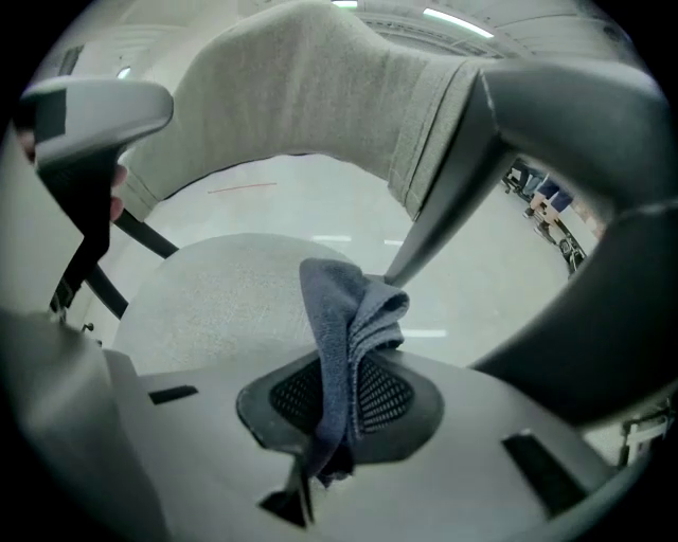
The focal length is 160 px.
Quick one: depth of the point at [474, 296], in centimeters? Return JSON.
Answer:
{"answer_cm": 67.4}
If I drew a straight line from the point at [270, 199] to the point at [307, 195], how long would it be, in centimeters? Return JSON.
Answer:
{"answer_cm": 31.1}
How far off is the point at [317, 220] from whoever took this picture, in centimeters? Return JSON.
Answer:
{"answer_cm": 100.5}
